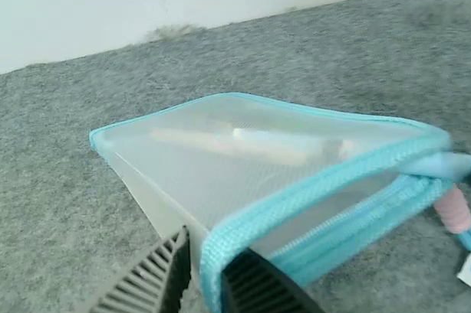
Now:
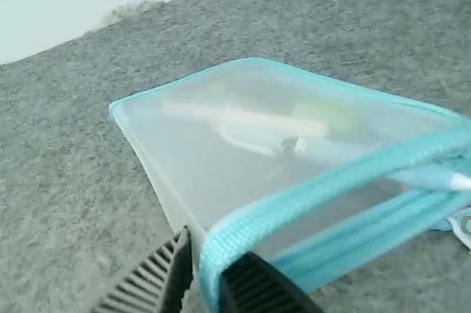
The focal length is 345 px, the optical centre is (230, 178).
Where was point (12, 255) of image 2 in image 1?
[29, 250]
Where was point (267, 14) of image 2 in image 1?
[303, 55]
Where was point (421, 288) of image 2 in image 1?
out of view
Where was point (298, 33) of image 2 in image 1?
[331, 78]
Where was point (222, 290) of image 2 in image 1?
on the gripper
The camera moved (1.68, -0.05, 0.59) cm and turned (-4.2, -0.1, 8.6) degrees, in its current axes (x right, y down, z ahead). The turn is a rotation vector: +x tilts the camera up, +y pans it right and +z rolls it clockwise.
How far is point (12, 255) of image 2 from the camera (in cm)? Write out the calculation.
Same point in image 1: (29, 250)
Lens distortion: small
Without the rotation = (29, 250) rotated by (4.2, 0.1, -8.6) degrees = (44, 253)
Parallax in x = 44 - 12 = 32 px
Pixels from centre = 44 - 230 = -186 px
Depth = (focal length · move right - pixels from centre · move ahead) / parallax = (345 · 1.68 - (-186) · 0.59) / 32 = (579.6 - (-109.74)) / 32 = 689.34 / 32 = 21.5 cm
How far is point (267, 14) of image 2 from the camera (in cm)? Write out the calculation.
Same point in image 1: (303, 55)
Lens distortion: small
Without the rotation = (303, 55) rotated by (4.2, 0.1, -8.6) degrees = (284, 16)
Parallax in x = 284 - 267 = 17 px
Pixels from centre = 284 - 230 = 54 px
Depth = (focal length · move right - pixels from centre · move ahead) / parallax = (345 · 1.68 - 54 · 0.59) / 17 = (579.6 - 31.86) / 17 = 547.74 / 17 = 32.2 cm
